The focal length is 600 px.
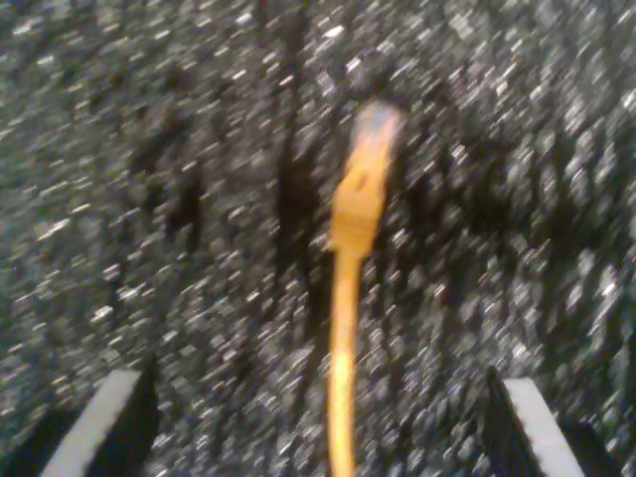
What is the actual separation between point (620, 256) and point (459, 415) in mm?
71

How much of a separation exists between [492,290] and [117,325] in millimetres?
113

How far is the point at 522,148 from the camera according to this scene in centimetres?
17.3

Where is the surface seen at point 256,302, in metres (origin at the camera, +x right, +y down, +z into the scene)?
(-0.021, 0.020, 0.181)

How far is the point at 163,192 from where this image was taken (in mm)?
170

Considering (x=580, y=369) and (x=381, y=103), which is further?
(x=580, y=369)

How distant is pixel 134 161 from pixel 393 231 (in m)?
0.075

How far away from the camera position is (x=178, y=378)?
18.6cm

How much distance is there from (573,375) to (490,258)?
0.050m

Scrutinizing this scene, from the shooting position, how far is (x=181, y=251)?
0.574ft

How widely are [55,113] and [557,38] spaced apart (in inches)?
5.39

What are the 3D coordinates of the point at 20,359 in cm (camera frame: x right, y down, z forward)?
(-9.0, 3.6, 18.1)

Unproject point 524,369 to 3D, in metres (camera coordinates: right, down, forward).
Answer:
(0.063, 0.042, 0.194)

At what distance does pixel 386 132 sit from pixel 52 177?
0.092 metres

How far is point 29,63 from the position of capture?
0.158 m

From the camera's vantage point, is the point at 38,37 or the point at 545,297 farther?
the point at 545,297

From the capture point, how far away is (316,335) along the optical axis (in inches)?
7.32

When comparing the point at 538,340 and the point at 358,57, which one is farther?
the point at 538,340

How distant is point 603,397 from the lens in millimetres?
199

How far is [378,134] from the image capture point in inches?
6.68

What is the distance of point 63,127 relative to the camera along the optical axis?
0.535 feet
